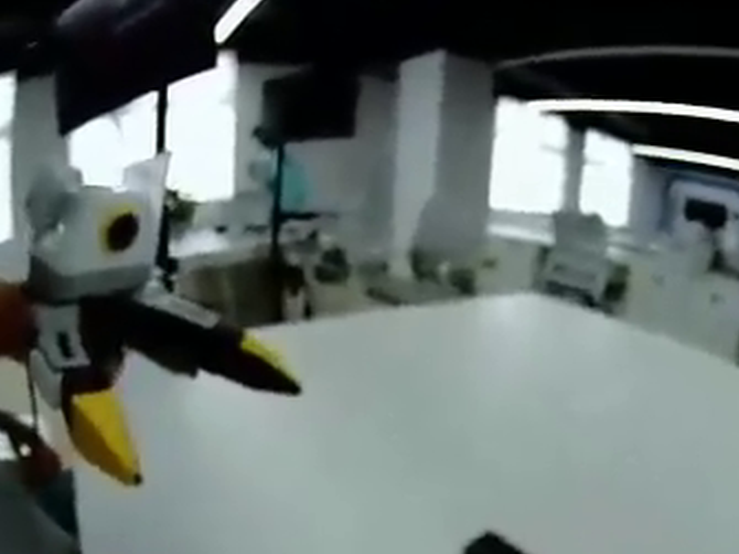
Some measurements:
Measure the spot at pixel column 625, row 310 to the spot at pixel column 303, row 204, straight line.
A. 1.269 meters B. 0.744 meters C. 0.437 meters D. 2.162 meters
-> D
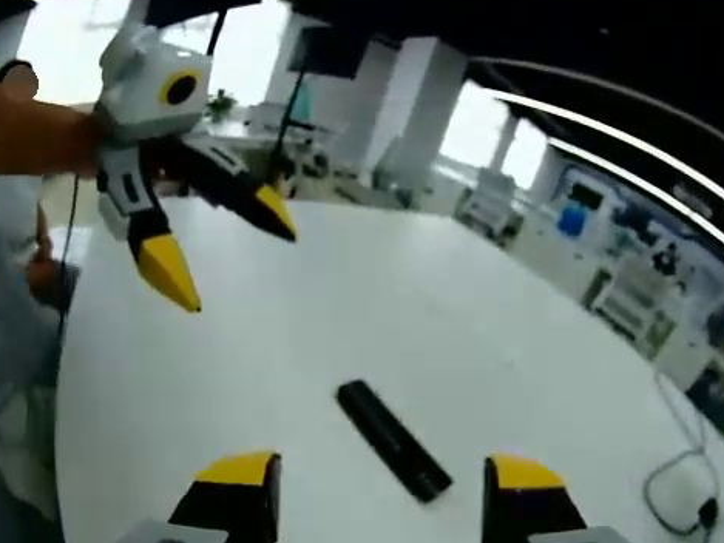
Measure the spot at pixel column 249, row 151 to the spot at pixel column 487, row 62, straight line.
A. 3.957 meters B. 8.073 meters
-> A
